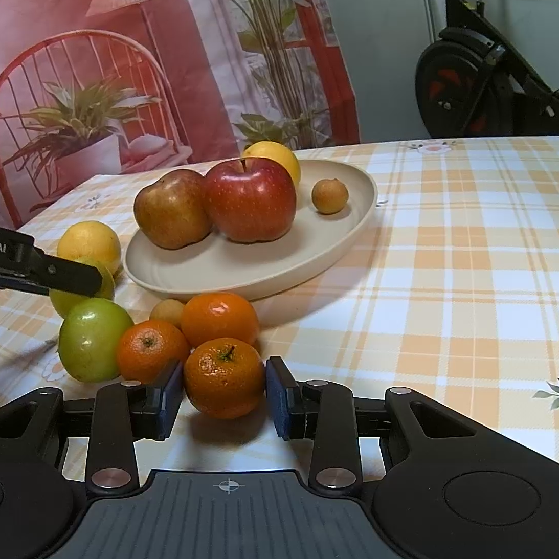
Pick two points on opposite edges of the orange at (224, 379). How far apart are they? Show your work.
Real span ≈ 3.0 cm
Opposite edges: (215, 339), (234, 418)
Apparent span = √((234 − 215)² + (418 − 339)²) = 81 px
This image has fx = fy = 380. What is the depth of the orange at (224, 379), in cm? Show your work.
Distance = focal length × real span ÷ apparent span = 380 × 3.0 ÷ 81 = 14.1 cm
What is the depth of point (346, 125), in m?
0.970
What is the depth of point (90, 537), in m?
0.044
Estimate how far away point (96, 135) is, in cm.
73.0
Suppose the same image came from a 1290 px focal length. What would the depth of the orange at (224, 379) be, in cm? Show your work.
Distance = focal length × real span ÷ apparent span = 1290 × 3.0 ÷ 81 = 47.8 cm
